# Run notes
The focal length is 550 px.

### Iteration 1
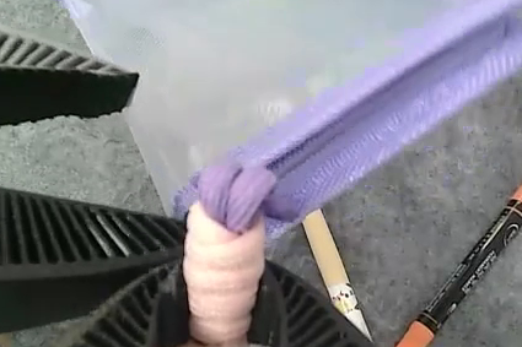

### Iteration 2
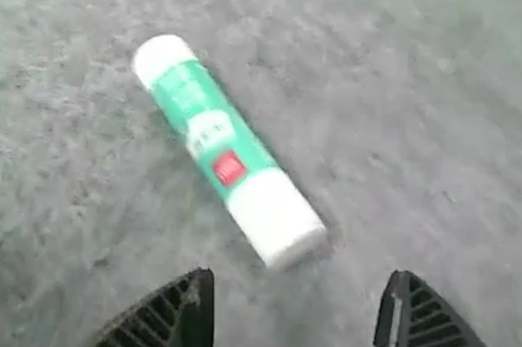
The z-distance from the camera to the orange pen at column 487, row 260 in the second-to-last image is 26 centimetres.
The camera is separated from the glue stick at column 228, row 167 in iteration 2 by 16 centimetres.
